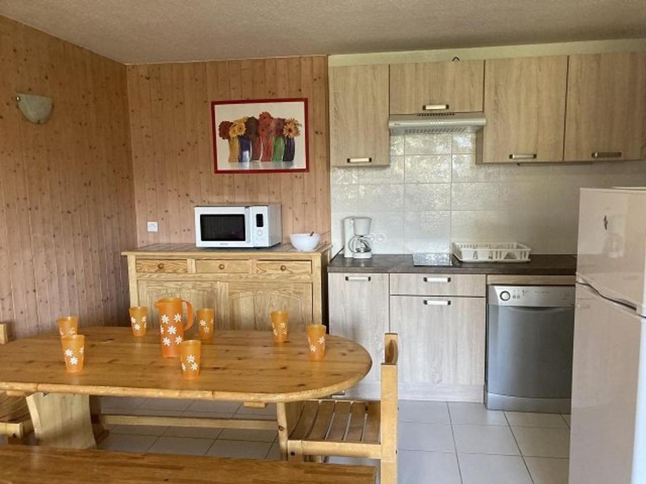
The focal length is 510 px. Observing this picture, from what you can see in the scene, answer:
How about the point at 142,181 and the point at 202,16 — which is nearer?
the point at 202,16

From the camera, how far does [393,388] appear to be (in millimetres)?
1625

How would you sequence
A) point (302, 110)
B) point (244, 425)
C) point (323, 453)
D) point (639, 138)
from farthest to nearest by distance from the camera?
point (302, 110) → point (639, 138) → point (244, 425) → point (323, 453)

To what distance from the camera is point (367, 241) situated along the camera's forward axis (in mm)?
3498

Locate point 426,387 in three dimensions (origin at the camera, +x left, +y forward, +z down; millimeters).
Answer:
(-648, 3203, 918)

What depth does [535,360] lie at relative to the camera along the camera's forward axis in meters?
2.97

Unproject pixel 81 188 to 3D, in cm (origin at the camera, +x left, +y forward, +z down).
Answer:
(156, 329, -34)

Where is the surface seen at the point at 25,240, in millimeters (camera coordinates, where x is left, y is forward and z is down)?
(1636, 2805, -9)

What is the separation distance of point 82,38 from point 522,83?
8.84ft

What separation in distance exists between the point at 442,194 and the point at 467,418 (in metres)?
1.49

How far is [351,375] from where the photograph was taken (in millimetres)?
1673

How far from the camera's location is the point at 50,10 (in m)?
2.62

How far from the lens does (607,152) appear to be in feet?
10.1

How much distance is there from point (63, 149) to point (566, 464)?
330 cm

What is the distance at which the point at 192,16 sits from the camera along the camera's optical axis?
8.98ft

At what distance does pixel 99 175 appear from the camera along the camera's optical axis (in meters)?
3.48

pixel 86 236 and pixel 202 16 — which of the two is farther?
pixel 86 236

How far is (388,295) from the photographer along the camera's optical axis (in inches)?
123

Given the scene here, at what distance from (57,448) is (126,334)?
1.71ft

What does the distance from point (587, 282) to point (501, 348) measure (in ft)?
3.98

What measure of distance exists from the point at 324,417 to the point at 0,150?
6.99ft

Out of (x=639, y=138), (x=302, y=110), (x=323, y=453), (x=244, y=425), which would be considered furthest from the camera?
(x=302, y=110)

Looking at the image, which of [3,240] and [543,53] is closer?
[3,240]
